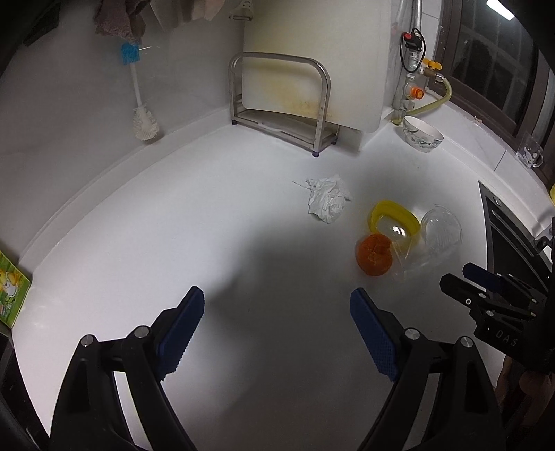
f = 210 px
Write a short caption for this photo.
Robot grippers over a white kitchen counter
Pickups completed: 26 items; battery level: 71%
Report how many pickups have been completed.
26 items
How far does the camera sit from the spot at pixel (199, 396)?
approx. 138 millimeters
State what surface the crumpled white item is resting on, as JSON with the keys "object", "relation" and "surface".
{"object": "crumpled white item", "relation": "on", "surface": "white countertop"}
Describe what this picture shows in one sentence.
A white countertop holds a crumpled white item, a round orange-red object, a yellow ring-shaped item and clear plastic or glass pieces, with a metal rack at the back, a dark sink on the right and black gripper fingers in the foreground.
Tell me which of the white table near (138, 243) and the spot at pixel (447, 166) is more distant from the lens.
the spot at pixel (447, 166)
Camera distance of the spot at pixel (384, 376)?
approx. 152 millimeters
